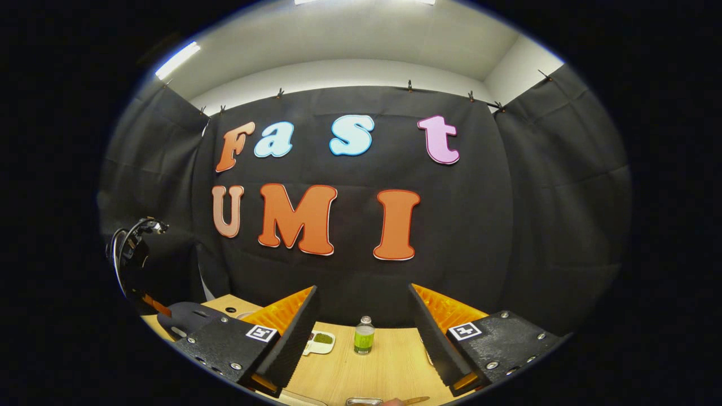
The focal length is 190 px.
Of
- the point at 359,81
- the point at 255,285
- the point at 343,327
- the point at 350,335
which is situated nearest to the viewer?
the point at 350,335

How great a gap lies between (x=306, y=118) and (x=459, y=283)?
41.66 inches

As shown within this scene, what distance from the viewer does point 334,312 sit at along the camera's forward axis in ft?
2.013

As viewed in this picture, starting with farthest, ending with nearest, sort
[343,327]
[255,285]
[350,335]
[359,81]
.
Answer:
[359,81]
[255,285]
[343,327]
[350,335]

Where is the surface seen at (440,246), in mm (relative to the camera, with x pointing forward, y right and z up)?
(622, 294, -167)

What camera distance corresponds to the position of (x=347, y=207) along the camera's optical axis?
663mm

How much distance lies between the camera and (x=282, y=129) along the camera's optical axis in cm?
71.1

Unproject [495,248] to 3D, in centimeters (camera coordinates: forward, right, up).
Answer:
(59.2, 56.0, -19.8)

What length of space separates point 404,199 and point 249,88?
6.290 ft

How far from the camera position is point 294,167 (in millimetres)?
696

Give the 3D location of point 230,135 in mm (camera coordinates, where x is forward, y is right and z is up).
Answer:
(734, -745, 461)

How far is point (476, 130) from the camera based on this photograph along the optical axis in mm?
698

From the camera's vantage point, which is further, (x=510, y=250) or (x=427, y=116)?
(x=427, y=116)

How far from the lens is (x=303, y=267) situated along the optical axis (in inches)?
25.54

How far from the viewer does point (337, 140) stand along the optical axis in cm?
70.6

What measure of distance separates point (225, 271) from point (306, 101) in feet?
3.559

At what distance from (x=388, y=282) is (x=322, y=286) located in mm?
254

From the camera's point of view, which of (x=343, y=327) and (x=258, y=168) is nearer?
(x=343, y=327)

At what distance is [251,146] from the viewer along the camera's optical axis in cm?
71.8

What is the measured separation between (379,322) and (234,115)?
4.791 feet

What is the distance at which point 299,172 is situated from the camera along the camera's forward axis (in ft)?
2.268

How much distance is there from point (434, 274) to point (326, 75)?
181.1 centimetres
